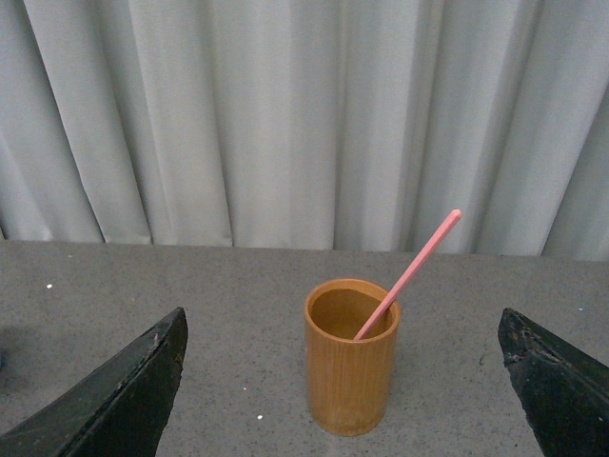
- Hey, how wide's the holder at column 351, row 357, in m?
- 0.07 metres
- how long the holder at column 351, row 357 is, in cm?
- 15 centimetres
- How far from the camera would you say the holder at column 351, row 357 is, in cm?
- 30 centimetres
